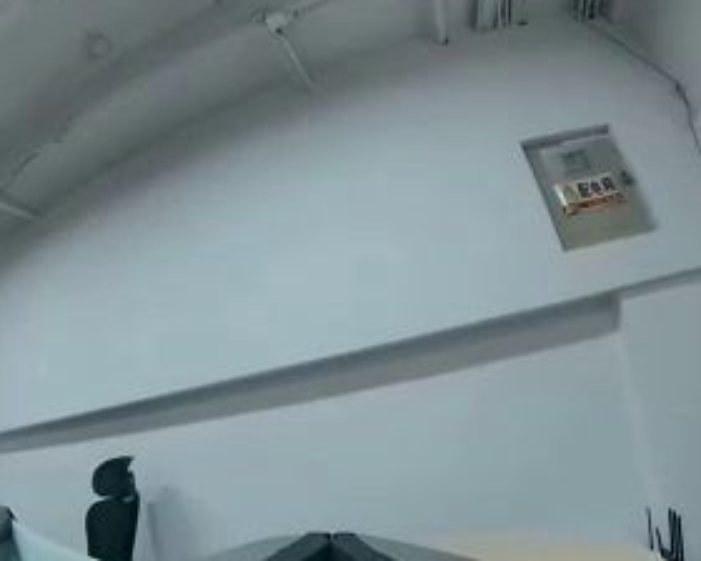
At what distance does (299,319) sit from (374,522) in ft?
2.964

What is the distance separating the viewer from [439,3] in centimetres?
162.4

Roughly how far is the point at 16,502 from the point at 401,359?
110.89 inches

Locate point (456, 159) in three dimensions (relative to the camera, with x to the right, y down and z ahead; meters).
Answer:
(0.455, -0.531, 1.609)

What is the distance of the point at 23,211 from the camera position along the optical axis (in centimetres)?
218.2

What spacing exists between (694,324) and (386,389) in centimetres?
129.5

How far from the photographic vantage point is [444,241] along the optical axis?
4.930ft

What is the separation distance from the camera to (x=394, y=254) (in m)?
1.537

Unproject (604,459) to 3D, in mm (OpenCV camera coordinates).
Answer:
(1011, 669, 1220)

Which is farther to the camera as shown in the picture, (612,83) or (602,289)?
(612,83)

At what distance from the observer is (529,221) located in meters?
1.445

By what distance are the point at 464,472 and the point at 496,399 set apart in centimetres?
31.9

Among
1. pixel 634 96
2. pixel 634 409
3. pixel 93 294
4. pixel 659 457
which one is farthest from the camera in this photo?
pixel 93 294

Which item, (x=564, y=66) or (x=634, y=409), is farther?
(x=564, y=66)

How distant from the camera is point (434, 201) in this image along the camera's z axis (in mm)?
1569

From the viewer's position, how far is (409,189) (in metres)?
1.616

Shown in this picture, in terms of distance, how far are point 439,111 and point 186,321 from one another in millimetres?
1526

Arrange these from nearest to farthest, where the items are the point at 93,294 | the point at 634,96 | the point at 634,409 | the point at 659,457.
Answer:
the point at 659,457
the point at 634,409
the point at 634,96
the point at 93,294

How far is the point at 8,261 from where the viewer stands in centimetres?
229.6

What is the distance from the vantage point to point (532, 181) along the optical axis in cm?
149.8

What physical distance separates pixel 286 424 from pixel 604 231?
156.9 centimetres

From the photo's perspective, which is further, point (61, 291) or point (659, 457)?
point (61, 291)

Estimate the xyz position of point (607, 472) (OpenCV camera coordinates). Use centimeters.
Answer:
(102.1, 71.7, 120.1)
